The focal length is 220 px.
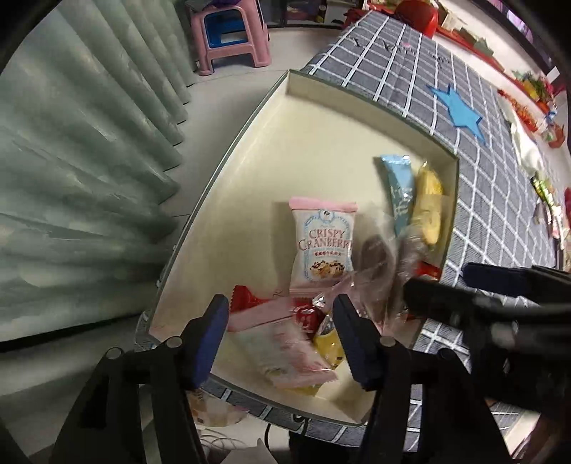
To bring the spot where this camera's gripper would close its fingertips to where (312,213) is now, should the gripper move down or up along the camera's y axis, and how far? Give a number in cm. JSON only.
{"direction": "up", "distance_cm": 5.5}

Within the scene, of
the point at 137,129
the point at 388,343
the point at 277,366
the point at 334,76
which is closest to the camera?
the point at 388,343

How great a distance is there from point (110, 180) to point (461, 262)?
63.3 cm

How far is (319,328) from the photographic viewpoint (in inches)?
5.39

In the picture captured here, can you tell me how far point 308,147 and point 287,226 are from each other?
7.3cm

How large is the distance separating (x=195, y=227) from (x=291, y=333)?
0.102 metres

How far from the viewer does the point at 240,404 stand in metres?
0.147

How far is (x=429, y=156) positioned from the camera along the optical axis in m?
0.166

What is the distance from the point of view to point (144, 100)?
409mm

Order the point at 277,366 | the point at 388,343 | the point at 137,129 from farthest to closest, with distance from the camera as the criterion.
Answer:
1. the point at 137,129
2. the point at 277,366
3. the point at 388,343

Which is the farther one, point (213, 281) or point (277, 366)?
point (213, 281)

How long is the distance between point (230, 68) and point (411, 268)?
1.102 m

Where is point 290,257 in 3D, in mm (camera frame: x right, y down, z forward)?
(8, 10, 163)

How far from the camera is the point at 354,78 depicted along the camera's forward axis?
0.191m

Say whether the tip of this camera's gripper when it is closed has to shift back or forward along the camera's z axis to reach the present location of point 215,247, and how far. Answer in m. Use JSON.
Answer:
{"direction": "forward", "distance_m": 0.034}

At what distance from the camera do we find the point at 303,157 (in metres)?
0.173

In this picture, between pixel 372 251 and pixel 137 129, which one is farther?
pixel 137 129

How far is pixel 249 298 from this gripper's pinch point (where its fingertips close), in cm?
3.1

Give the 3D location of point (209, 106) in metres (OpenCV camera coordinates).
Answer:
(-0.288, -0.559, 0.727)

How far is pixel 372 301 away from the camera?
5.39 inches

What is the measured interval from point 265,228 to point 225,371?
117mm

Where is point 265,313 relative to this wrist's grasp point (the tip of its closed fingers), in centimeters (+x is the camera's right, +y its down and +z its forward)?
(-1.0, 1.1, 0.9)

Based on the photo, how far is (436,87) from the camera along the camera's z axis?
19.1cm

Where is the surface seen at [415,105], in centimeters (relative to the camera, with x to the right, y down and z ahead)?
(16.1, -16.5, 18.5)

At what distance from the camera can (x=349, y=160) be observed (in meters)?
0.172

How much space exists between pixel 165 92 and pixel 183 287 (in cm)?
69.0
